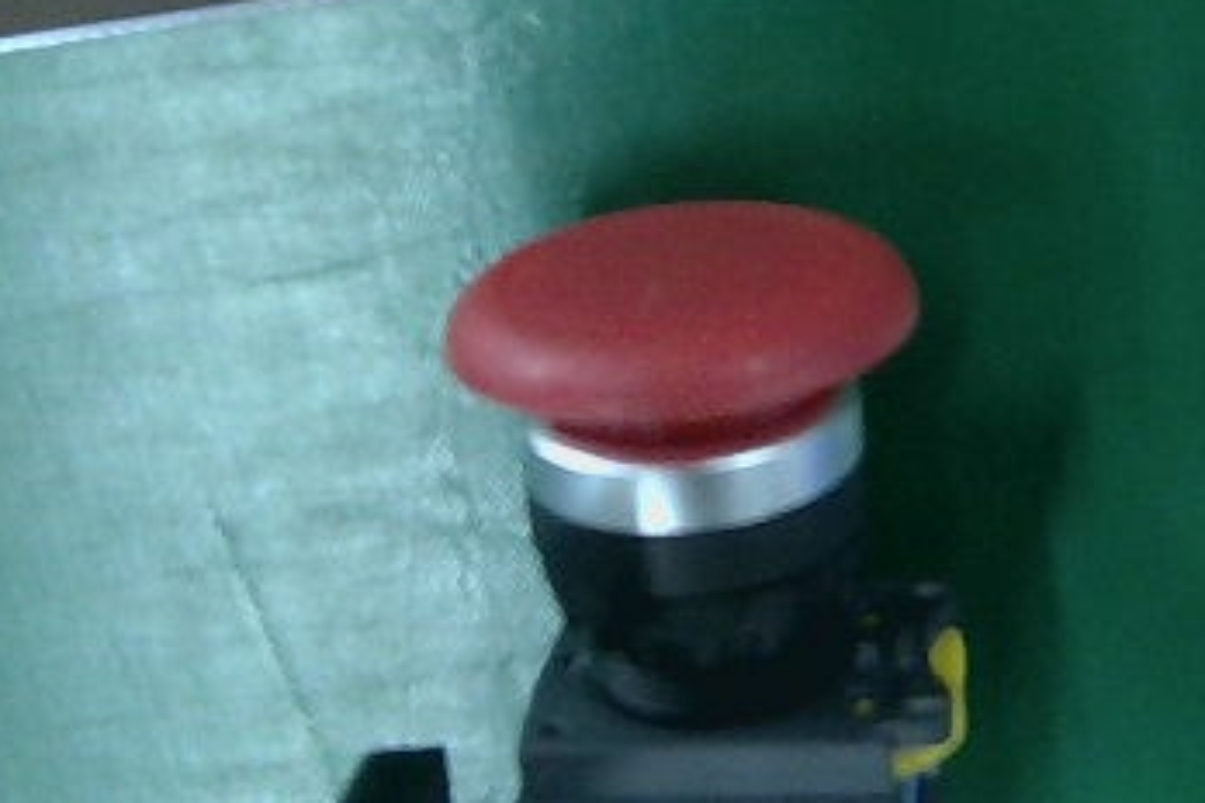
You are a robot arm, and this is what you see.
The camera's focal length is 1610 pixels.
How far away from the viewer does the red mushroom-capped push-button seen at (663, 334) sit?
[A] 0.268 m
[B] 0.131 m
B
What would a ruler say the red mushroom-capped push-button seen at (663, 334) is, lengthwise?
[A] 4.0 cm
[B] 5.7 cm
A
